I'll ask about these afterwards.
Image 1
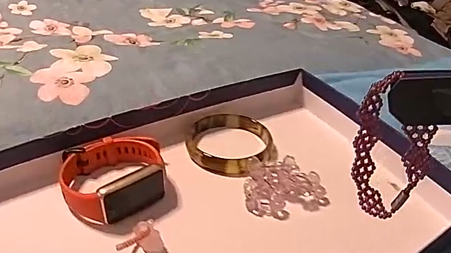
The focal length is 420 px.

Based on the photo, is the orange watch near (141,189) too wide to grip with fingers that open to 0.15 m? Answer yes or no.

no

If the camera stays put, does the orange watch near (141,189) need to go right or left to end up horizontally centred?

right

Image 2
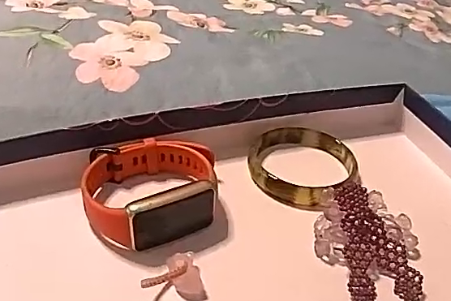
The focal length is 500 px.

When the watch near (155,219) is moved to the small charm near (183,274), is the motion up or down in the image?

down

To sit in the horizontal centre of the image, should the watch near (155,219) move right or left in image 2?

right

